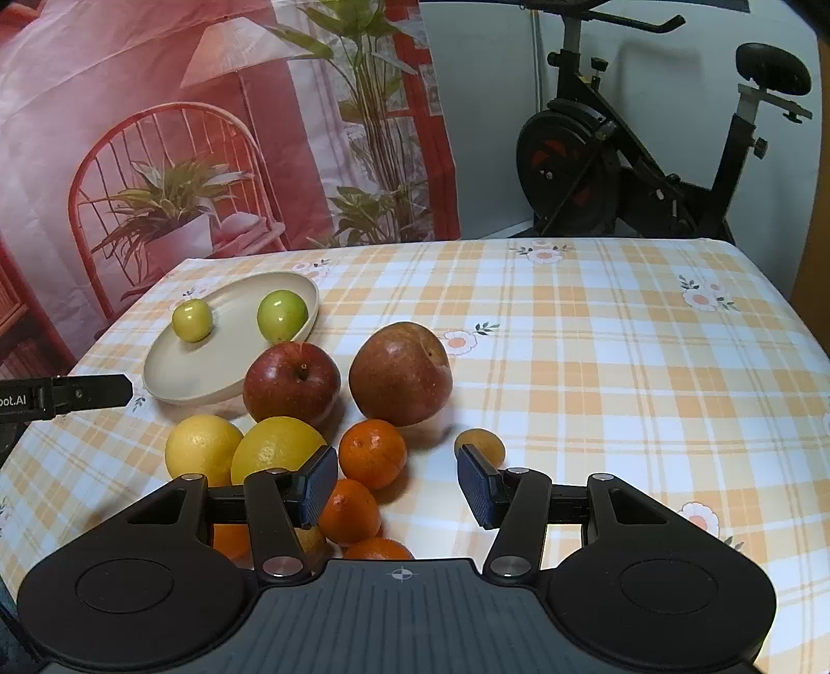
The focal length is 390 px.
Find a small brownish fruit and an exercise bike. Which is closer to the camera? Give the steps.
Small brownish fruit: pixel (399, 373), depth ≈ 21.8 cm
Exercise bike: pixel (577, 185), depth ≈ 109.2 cm
Depths: 21.8 < 109.2
Closer: small brownish fruit
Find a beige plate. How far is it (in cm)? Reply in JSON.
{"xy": [182, 373], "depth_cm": 34.8}
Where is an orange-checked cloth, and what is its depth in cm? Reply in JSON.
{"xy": [661, 366], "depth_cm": 23.5}
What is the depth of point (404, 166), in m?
0.884
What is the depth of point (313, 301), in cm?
35.7
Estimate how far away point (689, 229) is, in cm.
78.5
